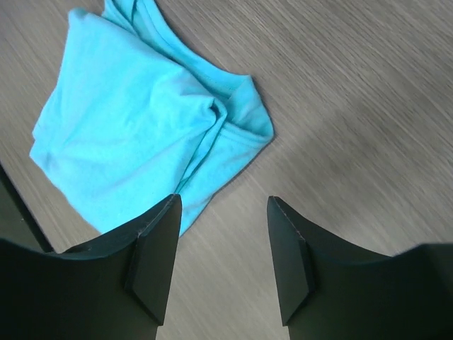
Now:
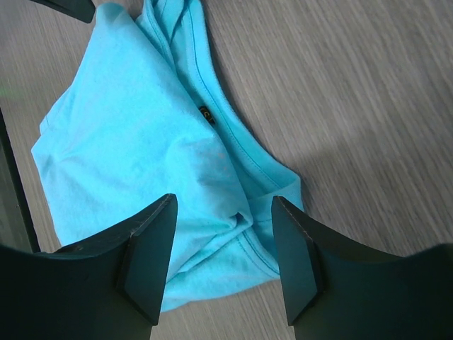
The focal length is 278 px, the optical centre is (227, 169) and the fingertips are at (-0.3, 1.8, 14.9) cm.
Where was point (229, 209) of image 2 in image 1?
[207, 103]
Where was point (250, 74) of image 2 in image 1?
[196, 24]
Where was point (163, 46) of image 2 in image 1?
[127, 27]
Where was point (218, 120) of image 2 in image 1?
[183, 62]
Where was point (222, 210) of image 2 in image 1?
[203, 106]
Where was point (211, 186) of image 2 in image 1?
[191, 94]
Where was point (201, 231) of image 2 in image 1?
[192, 132]
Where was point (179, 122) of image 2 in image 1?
[155, 69]
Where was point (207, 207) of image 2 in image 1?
[192, 111]
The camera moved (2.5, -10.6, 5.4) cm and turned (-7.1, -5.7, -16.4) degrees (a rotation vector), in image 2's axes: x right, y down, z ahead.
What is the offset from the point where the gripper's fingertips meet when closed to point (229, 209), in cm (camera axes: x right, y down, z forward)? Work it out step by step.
Match in image 1: (207, 103)
Lens distortion: small
With the camera's turn undone = (207, 103) rotated by (7.1, 5.7, 16.4) degrees = (259, 67)
Parallax in y = 67 - 209 = -142 px
Pixels from centre = 67 - 169 = -102 px
Depth = (focal length × move down - pixels from centre × move ahead) / parallax = (278 × (-10.6) - (-102) × 5.4) / (-142) = (-2946.8 - (-550.8)) / (-142) = -2396 / (-142) = 16.9 cm
Right of the camera = (x - centre x) × depth / focal length = (229 - 227) × 16.9 / 278 = 0.1 cm
Down from the camera = (y - centre y) × depth / focal length = (209 - 169) × 16.9 / 278 = 2.4 cm
Offset = (right, down, depth) - fingertips = (0.1, 2.4, 16.9) - (-0.3, 1.8, 14.9) = (0.4, 0.6, 2.0) cm
Between the fingers? no
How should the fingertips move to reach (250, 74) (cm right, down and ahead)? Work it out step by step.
Match in image 1: (196, 24)
Lens distortion: small
With the camera's turn undone = (196, 24) rotated by (7.1, 5.7, 16.4) degrees = (273, -22)
Parallax in y = -22 - 74 = -96 px
Pixels from centre = -22 - 169 = -191 px
Depth = (focal length × move down - pixels from centre × move ahead) / parallax = (278 × (-10.6) - (-191) × 5.4) / (-96) = (-2946.8 - (-1031.4)) / (-96) = -1915.4 / (-96) = 20.0 cm
Right of the camera = (x - centre x) × depth / focal length = (250 - 227) × 20.0 / 278 = 1.7 cm
Down from the camera = (y - centre y) × depth / focal length = (74 - 169) × 20.0 / 278 = -6.8 cm
Offset = (right, down, depth) - fingertips = (1.7, -6.8, 20.0) - (-0.3, 1.8, 14.9) = (2.0, -8.6, 5.1) cm
Between the fingers? no
